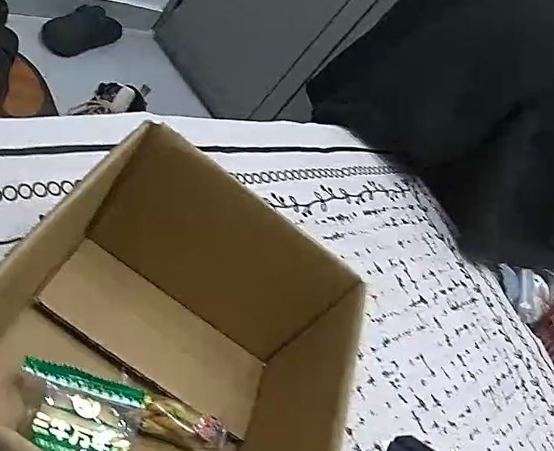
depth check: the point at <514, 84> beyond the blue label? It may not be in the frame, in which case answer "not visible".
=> not visible
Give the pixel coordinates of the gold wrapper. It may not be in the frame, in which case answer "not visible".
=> <183, 420>
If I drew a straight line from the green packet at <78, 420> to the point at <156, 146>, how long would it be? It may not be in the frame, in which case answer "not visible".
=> About 154 mm
